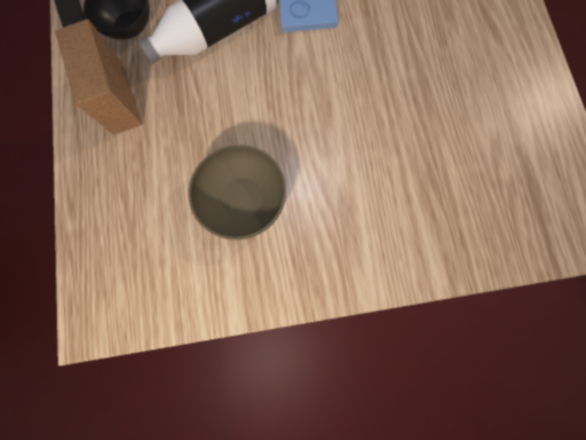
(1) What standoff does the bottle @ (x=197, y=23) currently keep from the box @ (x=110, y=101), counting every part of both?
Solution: 1.5 in
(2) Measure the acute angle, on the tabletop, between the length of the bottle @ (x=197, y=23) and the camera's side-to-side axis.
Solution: 33°
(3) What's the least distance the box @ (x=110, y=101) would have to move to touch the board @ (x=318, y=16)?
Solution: 9.1 in
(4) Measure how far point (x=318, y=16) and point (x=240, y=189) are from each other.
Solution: 10.8 in
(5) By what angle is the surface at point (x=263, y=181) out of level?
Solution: 27°
